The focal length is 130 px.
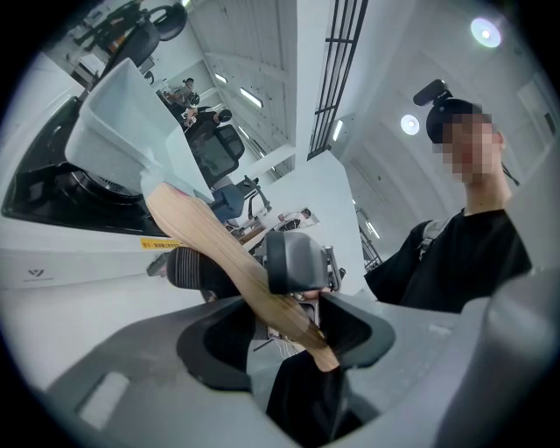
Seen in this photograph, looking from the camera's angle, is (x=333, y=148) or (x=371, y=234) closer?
(x=333, y=148)

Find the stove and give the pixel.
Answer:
(52, 255)

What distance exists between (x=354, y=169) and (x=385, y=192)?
1778mm

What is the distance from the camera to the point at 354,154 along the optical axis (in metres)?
4.957

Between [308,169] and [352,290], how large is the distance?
3.691 m

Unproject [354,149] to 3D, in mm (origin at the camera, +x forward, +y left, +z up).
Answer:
(4687, -3056, 3185)

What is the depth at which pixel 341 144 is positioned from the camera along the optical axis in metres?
4.781

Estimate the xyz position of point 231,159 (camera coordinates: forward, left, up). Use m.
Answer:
(1.183, 0.500, 0.647)

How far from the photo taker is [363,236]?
17.242ft

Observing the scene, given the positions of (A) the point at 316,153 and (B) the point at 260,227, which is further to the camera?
(A) the point at 316,153

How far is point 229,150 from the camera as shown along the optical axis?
1.112m

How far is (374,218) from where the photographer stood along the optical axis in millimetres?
6273

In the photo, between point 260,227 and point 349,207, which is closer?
point 260,227

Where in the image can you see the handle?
[220, 255]

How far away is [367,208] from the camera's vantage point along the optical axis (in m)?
6.361

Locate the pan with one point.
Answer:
(123, 123)

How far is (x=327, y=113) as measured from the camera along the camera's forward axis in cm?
244.2

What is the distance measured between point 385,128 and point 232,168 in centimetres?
501.7

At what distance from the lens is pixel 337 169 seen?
12.151 ft

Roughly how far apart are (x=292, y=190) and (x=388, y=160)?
12.552ft
